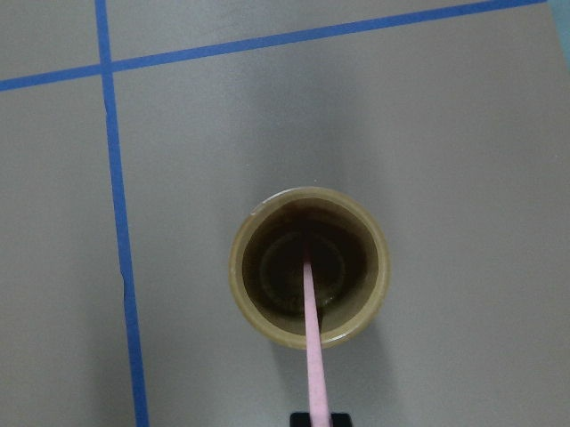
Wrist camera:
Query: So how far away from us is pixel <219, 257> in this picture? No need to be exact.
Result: It's 0.34 meters away.
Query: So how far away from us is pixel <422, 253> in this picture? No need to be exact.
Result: It's 0.33 meters away.
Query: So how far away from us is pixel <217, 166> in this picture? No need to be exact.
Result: It's 0.35 meters away.
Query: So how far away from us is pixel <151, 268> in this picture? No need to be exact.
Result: It's 0.34 meters away.
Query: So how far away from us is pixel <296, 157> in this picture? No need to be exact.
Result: It's 0.35 meters away.
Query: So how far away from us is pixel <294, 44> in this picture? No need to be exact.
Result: It's 0.36 meters away.
